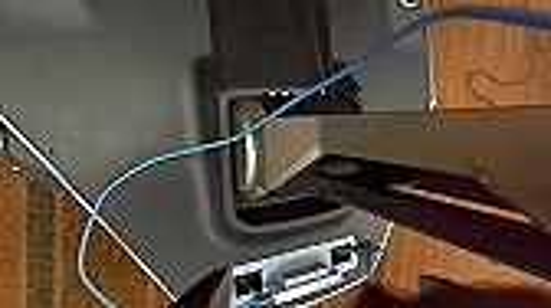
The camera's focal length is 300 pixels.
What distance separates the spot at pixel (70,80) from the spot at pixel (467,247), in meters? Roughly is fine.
0.38 meters
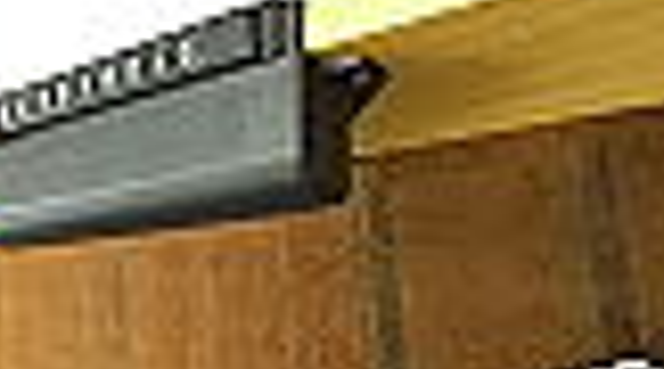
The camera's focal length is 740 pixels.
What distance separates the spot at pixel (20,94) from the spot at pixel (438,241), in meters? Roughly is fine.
0.79 meters
